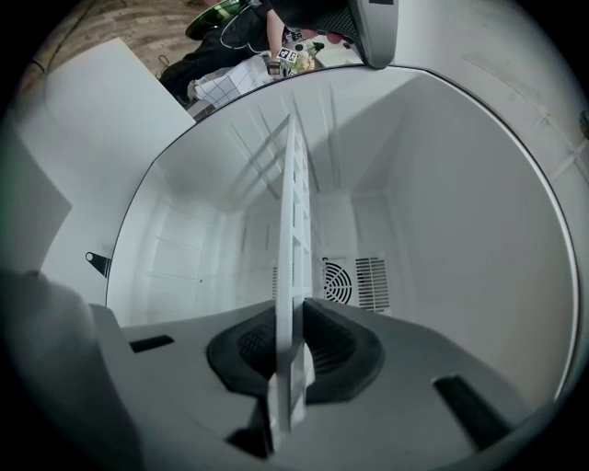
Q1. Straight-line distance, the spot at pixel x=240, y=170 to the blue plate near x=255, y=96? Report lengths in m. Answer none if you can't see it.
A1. none

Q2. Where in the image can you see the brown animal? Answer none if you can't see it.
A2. none

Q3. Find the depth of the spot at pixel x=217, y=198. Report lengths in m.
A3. Looks like 0.257 m.

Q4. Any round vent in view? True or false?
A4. True.

